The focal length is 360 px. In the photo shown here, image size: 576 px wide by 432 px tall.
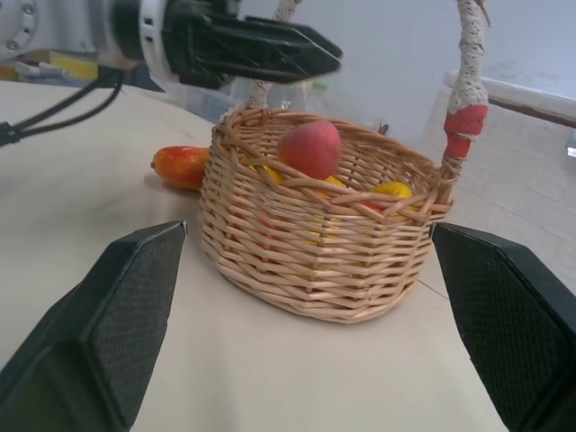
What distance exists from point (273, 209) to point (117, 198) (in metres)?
0.19

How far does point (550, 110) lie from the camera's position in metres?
0.39

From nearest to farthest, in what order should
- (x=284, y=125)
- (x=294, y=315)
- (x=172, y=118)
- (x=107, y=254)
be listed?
1. (x=107, y=254)
2. (x=294, y=315)
3. (x=284, y=125)
4. (x=172, y=118)

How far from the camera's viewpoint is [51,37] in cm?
18.9

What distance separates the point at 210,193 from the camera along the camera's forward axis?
0.881 feet

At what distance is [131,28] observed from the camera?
189 millimetres

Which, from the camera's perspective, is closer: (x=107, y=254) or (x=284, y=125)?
(x=107, y=254)

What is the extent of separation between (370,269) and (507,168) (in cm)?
29.5

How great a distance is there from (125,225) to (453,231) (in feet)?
0.90

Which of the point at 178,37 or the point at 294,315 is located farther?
the point at 294,315

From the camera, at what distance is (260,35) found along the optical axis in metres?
0.18

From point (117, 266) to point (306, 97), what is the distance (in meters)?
0.60

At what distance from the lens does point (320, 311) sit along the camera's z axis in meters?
0.25

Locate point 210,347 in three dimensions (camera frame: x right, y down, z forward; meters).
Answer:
(-0.044, 0.081, 0.214)

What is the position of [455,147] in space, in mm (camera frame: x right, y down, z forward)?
(114, -44, 235)

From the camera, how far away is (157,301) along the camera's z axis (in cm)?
7.9

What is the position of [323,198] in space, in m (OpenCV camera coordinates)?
(0.024, -0.010, 0.216)

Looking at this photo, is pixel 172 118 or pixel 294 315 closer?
pixel 294 315

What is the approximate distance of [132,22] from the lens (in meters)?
0.19

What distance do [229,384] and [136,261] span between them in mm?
153

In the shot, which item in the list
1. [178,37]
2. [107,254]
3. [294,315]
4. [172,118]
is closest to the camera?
[107,254]

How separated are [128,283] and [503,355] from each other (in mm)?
73

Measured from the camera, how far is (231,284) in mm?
270
